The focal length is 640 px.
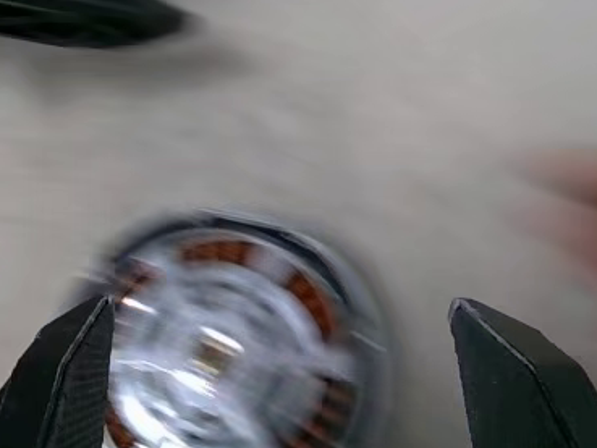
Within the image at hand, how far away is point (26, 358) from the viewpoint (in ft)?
0.256

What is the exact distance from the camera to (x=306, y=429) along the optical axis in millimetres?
172

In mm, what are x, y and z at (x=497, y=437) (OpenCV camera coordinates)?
(27, 29, 91)

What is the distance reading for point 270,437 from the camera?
0.562ft

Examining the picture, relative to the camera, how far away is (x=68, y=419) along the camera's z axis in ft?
0.240

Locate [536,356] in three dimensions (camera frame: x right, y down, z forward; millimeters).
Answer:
(30, 17, 86)

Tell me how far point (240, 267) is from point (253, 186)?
0.139ft

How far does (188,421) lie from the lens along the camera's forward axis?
0.172m

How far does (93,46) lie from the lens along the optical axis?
20.6 cm

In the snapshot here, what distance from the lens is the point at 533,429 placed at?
8.0 centimetres

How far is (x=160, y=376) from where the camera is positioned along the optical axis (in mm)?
177

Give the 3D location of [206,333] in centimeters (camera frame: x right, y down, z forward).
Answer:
(-2.7, 3.2, 18.3)

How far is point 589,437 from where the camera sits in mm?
73

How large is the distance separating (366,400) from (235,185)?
8.9 cm
